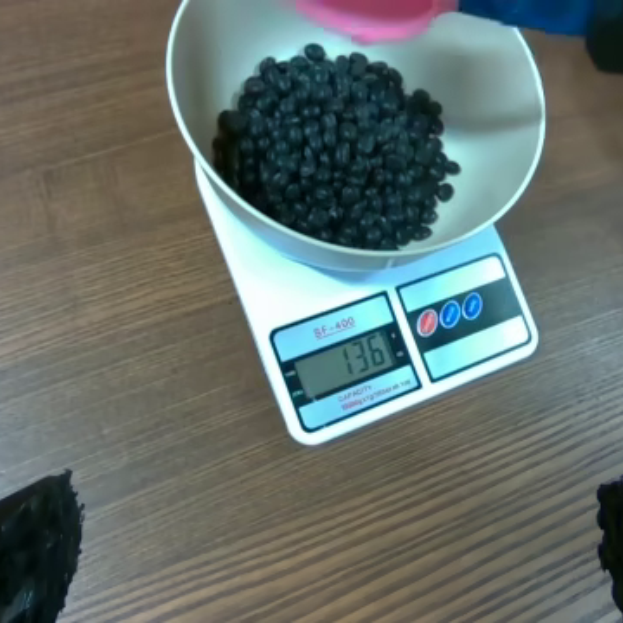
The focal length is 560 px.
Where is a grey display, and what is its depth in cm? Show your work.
Pixel: (360, 357)
Edges: (302, 381), (389, 346)
Size in pixels = sqrt((389 - 302)^2 + (381 - 346)^2) = 94 px
Real size ≈ 4.9 cm
Depth = focal length * real size / size in pixels = 560 * 4.9 / 94 = 29.2 cm
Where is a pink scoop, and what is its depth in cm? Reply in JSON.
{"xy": [376, 25], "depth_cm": 21.3}
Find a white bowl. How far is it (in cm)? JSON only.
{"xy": [468, 61], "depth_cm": 29.3}
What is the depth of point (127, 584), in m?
0.263
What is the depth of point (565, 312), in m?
0.348
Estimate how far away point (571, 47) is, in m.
0.410
